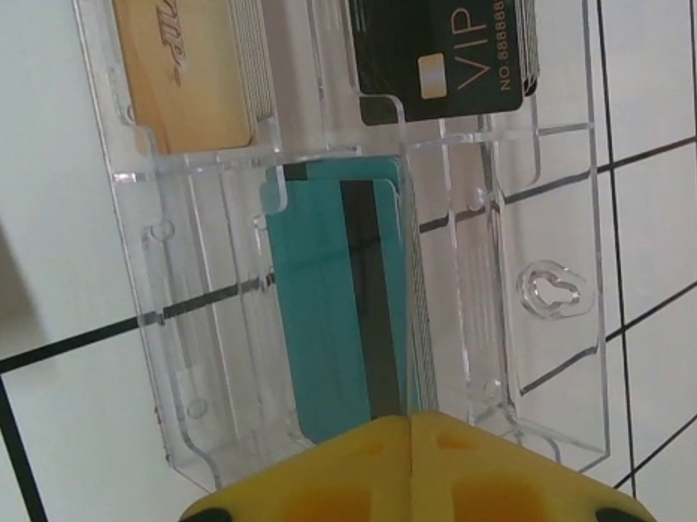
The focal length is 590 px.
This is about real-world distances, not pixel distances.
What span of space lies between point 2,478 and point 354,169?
0.13 metres

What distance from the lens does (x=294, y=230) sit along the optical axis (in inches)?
6.79

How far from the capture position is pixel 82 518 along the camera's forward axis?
0.19m

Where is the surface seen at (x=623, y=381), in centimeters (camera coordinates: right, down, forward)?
(16.8, 7.3, 35.0)

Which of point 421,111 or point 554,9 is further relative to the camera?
point 554,9

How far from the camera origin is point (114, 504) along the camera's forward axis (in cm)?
19.5

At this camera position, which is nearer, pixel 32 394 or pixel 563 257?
pixel 32 394

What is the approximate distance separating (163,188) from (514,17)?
117mm

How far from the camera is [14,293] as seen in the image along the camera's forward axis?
0.17 meters

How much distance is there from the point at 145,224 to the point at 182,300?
0.091 feet

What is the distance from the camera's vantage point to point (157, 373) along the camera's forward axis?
0.646ft

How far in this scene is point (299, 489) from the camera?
72mm

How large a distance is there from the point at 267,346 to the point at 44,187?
0.09 meters

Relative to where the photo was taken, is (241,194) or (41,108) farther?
(241,194)

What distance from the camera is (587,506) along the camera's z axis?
62 mm

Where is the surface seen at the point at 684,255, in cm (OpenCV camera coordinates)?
(22.3, -0.3, 37.4)

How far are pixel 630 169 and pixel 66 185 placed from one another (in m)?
0.29

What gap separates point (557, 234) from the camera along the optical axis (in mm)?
299

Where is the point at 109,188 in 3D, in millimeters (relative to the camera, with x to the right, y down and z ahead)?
(-71, -22, 182)

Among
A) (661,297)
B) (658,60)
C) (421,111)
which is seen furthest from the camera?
(661,297)

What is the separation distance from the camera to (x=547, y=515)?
0.06m

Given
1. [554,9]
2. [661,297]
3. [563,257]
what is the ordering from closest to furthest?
[554,9] < [563,257] < [661,297]

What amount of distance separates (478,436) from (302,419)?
4.73 inches
